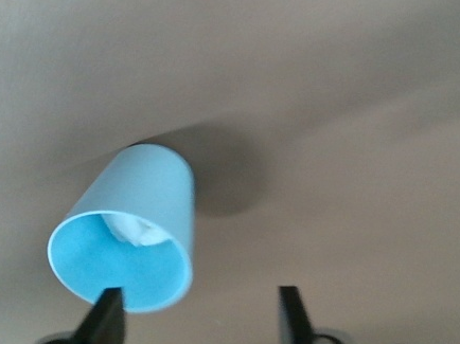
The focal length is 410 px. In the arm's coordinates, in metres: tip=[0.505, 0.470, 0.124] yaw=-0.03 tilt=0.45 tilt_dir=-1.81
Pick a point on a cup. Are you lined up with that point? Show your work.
Cup: pixel (126, 231)
Going straight down, the gripper lands at: (229, 144)
Offset right in the image ≈ -0.061 m
Offset up in the image ≈ -0.042 m
Image right, in the arm's axes = (cos(yaw), sin(yaw)) = (cos(-0.03), sin(-0.03)) = (1.000, -0.030)
Image up, in the arm's axes = (-sin(yaw), cos(yaw)) = (0.030, 1.000)
Move = offset right · image right + offset up · image up = -0.061 · (1.000, -0.030) + (-0.042) · (0.030, 1.000) = (-0.062, -0.040) m
Target = tip + move = (0.505, 0.470) + (-0.062, -0.040) = (0.443, 0.430) m
Length of the move = √((-0.062)² + (-0.040)²) = 0.074 m
Lined up (within 0.02 m)? 0.074 ≥ 0.02, so no
